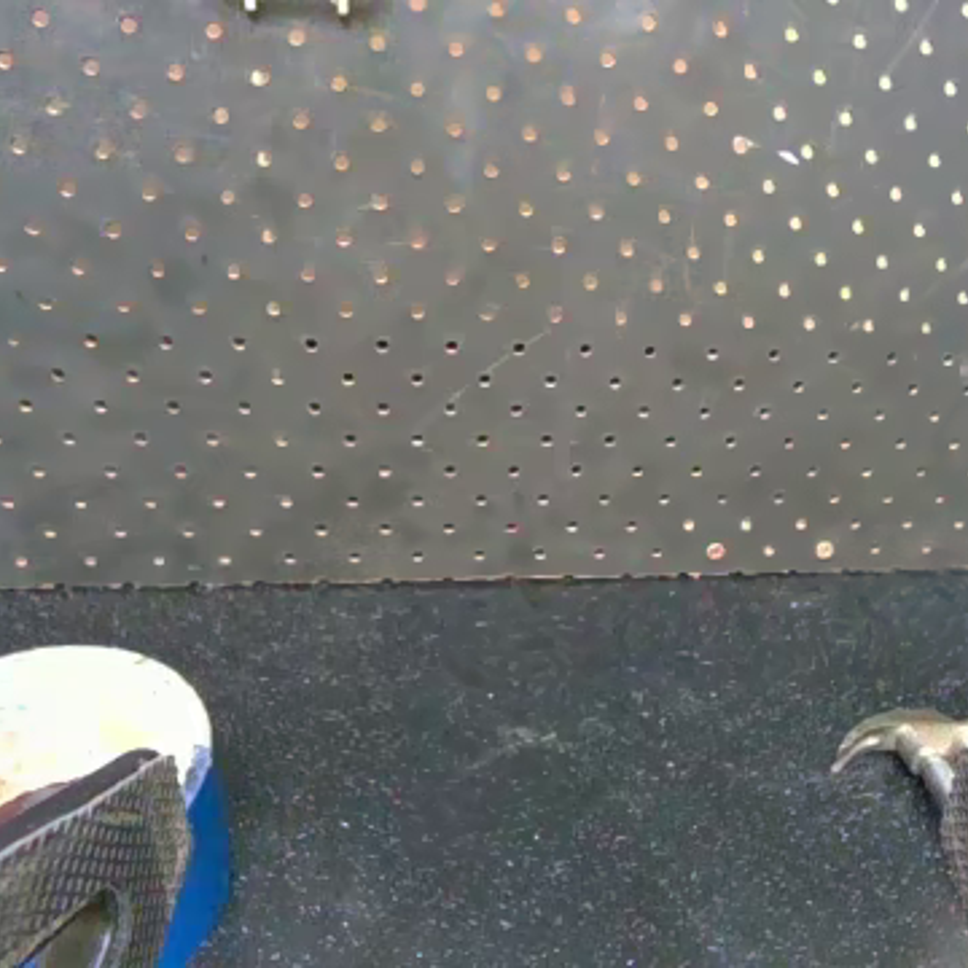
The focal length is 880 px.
(1) Can you say whether moving the gripper left would take it toward the pegboard at pixel [522, 324]?
A. Yes B. No
Solution: A
(2) To line up with the hammer at pixel [923, 732], does the gripper go right or left?
A. left B. right
Solution: B
(3) Which vertical direction in the frame gets the hammer at pixel [923, 732] over to the pegboard at pixel [522, 324]?
A. up B. down
Solution: A
